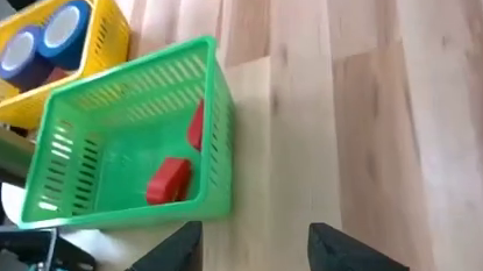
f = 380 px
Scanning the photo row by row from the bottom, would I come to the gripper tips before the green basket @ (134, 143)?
Yes.
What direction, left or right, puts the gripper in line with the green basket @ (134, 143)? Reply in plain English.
Should be left.
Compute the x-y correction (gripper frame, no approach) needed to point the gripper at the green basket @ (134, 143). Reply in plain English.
Move 8.8 cm to the left and 2.4 cm down.
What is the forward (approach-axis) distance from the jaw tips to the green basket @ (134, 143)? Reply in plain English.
About 21.8 cm, forward only.
